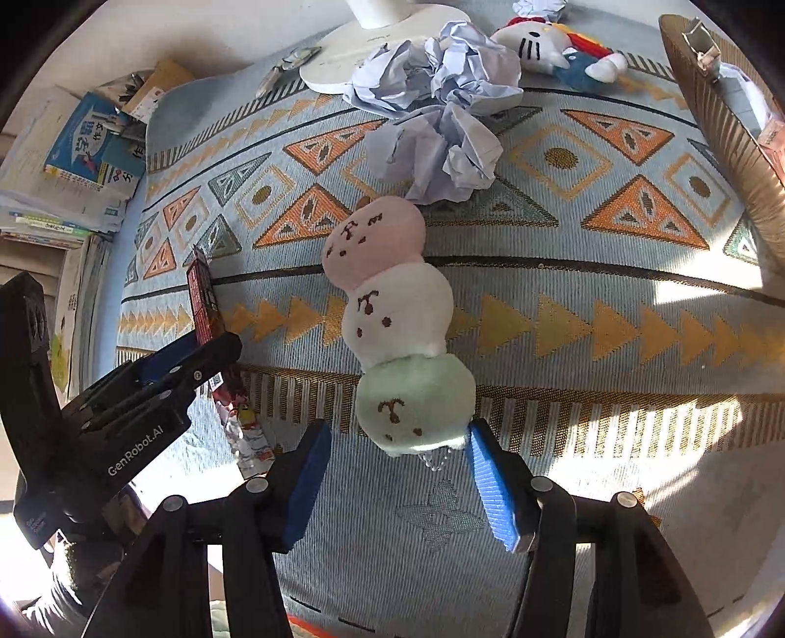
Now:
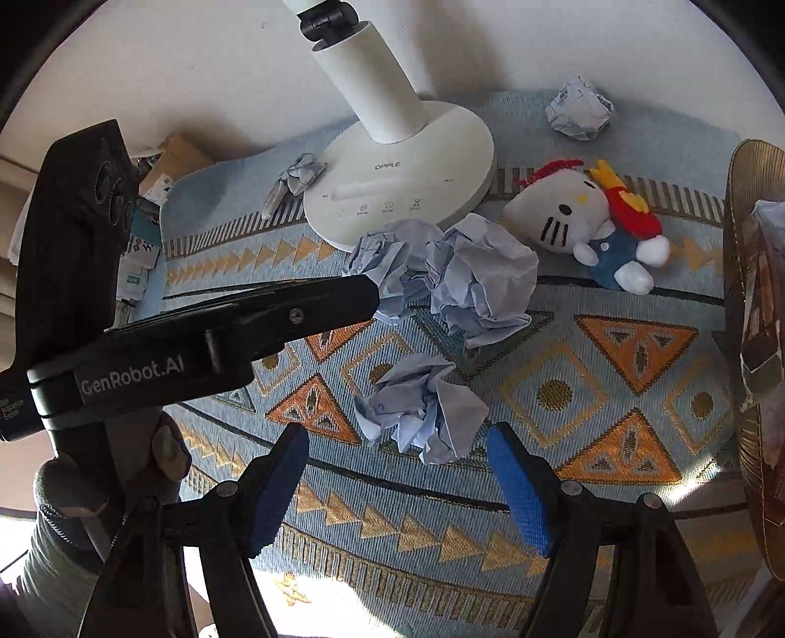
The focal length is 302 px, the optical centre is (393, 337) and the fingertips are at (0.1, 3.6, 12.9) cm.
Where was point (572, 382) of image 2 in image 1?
[574, 150]
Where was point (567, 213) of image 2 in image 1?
[536, 36]
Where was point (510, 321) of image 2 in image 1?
[506, 89]
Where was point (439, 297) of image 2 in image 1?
[439, 79]
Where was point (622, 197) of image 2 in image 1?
[580, 36]
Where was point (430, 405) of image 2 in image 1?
[446, 130]
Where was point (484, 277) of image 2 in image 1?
[477, 49]
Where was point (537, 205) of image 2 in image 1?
[511, 35]
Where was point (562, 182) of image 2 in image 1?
[529, 26]
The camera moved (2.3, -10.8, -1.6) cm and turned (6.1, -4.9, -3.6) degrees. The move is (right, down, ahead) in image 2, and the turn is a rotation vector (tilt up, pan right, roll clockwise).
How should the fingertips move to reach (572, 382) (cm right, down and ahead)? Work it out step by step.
In image 1: (574, 150)
Lens distortion: too large to triangulate
Estimated depth ~ 13.8 cm
Right of the camera ~ 9.5 cm
Down from the camera ~ 2.4 cm
Offset = (right, down, depth) - fingertips = (9.5, 2.4, 13.8) - (0.1, 3.6, 12.9) = (9.4, -1.2, 0.9) cm
Between the fingers? no
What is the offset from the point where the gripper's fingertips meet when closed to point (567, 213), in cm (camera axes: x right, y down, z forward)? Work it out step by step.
In image 1: (536, 36)
Lens distortion: too large to triangulate
Estimated depth ~ 13.6 cm
Right of the camera ~ 9.6 cm
Down from the camera ~ -6.8 cm
Offset = (right, down, depth) - fingertips = (9.6, -6.8, 13.6) - (0.1, 3.6, 12.9) = (9.5, -10.4, 0.7) cm
Between the fingers? no
